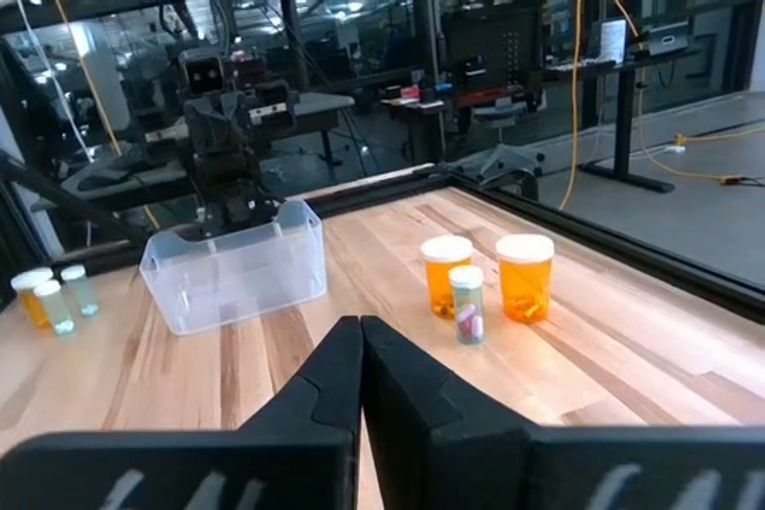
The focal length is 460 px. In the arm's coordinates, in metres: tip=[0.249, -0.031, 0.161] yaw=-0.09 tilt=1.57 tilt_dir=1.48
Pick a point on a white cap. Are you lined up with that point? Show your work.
White cap: at (445, 248)
Going straight down, the gripper lands: below the picture
Offset right in the picture: about 0.083 m
Offset up in the picture: about 0.292 m
Picture right, in the arm's axes = (cos(yaw), sin(yaw)) = (cos(-0.09), sin(-0.09)) = (0.996, -0.090)
Picture up, in the arm's axes = (-sin(yaw), cos(yaw)) = (0.090, 0.996)
Move = offset right * picture right + offset up * picture up = 0.083 * (0.996, -0.090) + 0.292 * (0.090, 0.996) = (0.109, 0.283) m
Goal = tip + move = (0.249, -0.031) + (0.109, 0.283) = (0.358, 0.252) m
Length of the move = sqrt(0.109^2 + 0.283^2) = 0.303 m
Lined up (within 0.02 m)? 0.303 >= 0.02, so no
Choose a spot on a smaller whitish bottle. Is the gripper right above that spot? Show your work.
Smaller whitish bottle: at (468, 276)
Going straight down, the gripper lands: below the picture
Offset right in the picture: about 0.088 m
Offset up in the picture: about 0.240 m
Picture right, in the arm's axes = (cos(yaw), sin(yaw)) = (cos(-0.09), sin(-0.09)) = (0.996, -0.090)
Picture up, in the arm's axes = (-sin(yaw), cos(yaw)) = (0.090, 0.996)
Move = offset right * picture right + offset up * picture up = 0.088 * (0.996, -0.090) + 0.240 * (0.090, 0.996) = (0.109, 0.231) m
Goal = tip + move = (0.249, -0.031) + (0.109, 0.231) = (0.358, 0.200) m
Length of the move = sqrt(0.109^2 + 0.231^2) = 0.255 m
Lined up (within 0.02 m)? 0.255 >= 0.02, so no
